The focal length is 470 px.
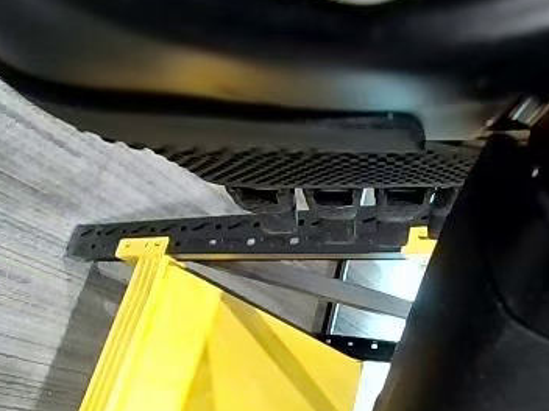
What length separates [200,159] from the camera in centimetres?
8.4

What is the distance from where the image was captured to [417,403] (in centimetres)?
5.7

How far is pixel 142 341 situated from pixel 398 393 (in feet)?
1.44

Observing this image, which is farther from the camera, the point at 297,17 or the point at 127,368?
the point at 127,368

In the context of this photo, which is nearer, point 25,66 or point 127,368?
point 25,66

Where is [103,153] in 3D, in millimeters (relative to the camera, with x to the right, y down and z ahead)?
(-199, -58, 647)

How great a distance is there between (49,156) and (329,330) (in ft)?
1.63

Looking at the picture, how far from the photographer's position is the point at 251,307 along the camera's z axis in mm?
558

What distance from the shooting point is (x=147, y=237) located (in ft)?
1.68

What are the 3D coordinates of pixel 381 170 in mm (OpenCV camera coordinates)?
(19, -7, 86)

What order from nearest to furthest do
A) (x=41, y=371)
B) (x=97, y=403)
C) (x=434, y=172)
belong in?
(x=434, y=172) → (x=97, y=403) → (x=41, y=371)

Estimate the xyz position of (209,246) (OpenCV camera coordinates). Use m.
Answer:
(-0.056, 0.038, 0.446)

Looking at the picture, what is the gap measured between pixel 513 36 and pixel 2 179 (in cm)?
61.2

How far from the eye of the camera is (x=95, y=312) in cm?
61.9

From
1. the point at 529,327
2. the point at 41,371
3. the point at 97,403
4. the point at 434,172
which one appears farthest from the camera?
the point at 41,371

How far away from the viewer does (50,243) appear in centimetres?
60.3

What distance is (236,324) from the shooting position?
0.54 metres

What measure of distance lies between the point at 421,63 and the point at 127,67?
3.1cm

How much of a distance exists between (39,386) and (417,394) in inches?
24.15

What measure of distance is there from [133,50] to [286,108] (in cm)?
1.6

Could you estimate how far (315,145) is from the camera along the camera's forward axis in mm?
63

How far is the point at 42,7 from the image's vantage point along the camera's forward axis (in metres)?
0.05
